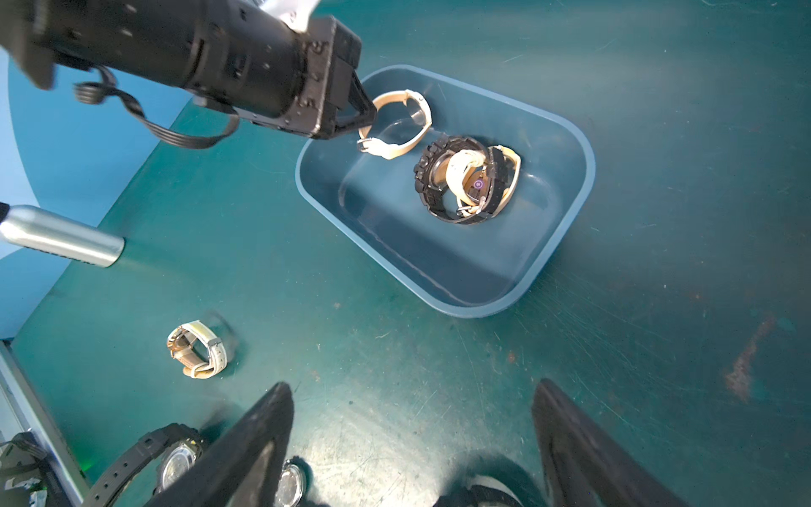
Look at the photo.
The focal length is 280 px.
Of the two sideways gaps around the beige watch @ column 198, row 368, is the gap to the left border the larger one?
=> No.
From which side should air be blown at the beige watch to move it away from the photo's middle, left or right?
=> Right.
